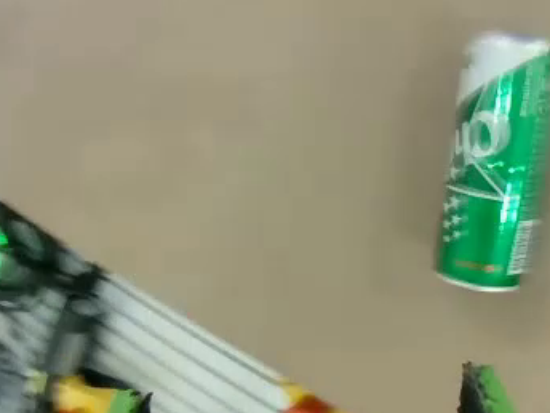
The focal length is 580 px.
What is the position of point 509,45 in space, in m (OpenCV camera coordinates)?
(0.116, -0.082, 0.264)

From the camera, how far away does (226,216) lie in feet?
1.356

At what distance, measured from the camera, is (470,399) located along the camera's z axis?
5.10 inches

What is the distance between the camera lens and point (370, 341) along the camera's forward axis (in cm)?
37.4

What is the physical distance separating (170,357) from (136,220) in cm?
24.4

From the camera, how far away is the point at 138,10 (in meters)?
0.429

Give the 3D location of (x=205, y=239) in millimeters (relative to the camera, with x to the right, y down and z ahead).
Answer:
(-52, 24, 425)

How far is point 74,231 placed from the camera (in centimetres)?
49.1

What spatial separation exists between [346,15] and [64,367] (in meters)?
0.554

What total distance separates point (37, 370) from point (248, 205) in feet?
1.544

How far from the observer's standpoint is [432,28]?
326 millimetres

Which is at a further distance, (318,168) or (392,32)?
(318,168)

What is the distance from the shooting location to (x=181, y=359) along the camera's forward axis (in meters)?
0.629

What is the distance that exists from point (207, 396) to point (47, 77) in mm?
377

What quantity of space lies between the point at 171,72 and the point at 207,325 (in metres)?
0.194

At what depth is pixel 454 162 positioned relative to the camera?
294 millimetres

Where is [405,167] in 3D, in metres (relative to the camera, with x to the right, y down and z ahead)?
(0.080, -0.025, 0.347)

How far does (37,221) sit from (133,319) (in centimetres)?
19.5

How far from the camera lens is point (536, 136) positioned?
27.1 cm

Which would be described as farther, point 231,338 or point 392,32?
point 231,338

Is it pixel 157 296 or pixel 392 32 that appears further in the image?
pixel 157 296

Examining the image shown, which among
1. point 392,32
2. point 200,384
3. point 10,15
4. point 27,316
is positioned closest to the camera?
point 392,32

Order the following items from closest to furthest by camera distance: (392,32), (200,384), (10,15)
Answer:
(392,32), (10,15), (200,384)
